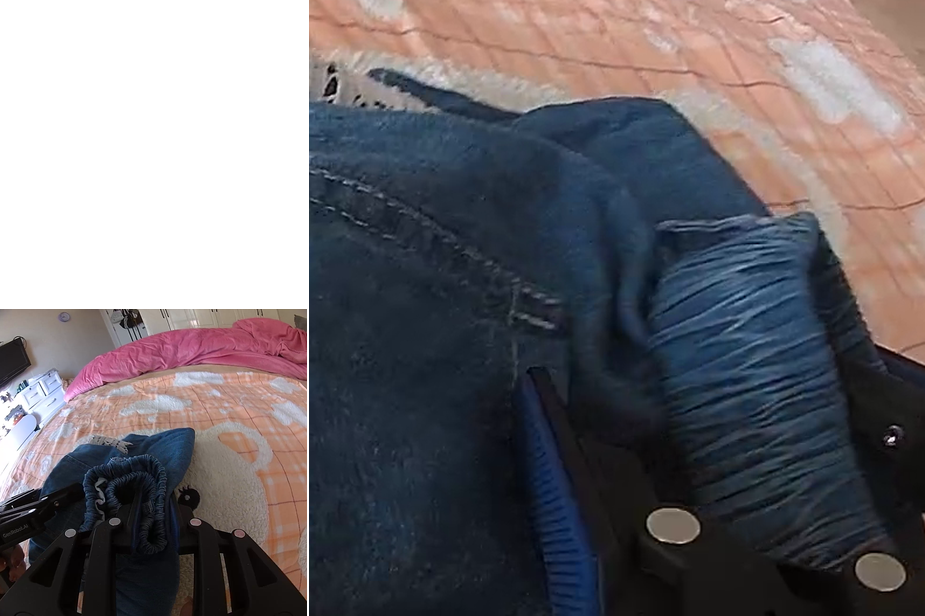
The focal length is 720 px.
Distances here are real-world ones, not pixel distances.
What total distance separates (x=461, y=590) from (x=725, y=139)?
0.26 meters

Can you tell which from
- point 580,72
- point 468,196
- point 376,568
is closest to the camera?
point 376,568

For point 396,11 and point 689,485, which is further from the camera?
point 396,11

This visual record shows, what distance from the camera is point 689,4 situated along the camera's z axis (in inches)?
15.53

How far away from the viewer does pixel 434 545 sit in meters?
0.09

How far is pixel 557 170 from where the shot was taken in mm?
139

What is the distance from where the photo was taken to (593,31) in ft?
1.05

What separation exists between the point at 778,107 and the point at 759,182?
7.9 centimetres

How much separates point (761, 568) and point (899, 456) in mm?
71

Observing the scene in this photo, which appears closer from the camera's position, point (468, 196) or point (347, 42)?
point (468, 196)

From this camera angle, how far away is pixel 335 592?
0.08 meters

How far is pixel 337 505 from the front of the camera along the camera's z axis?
83 millimetres

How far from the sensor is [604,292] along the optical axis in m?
0.14

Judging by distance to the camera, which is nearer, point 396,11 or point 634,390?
point 634,390

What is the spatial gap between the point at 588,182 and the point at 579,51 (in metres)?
0.18

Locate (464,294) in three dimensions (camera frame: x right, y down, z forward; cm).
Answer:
(-2.4, -0.2, 11.3)

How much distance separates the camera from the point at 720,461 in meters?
0.14

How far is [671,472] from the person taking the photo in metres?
0.14

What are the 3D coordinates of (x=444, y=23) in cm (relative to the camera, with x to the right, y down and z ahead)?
(-6.5, -11.4, 26.5)

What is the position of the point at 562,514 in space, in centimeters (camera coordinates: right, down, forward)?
(-0.6, 2.7, 9.2)

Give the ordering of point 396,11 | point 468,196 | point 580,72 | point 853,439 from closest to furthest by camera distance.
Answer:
point 468,196 → point 853,439 → point 396,11 → point 580,72

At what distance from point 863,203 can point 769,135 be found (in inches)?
2.54
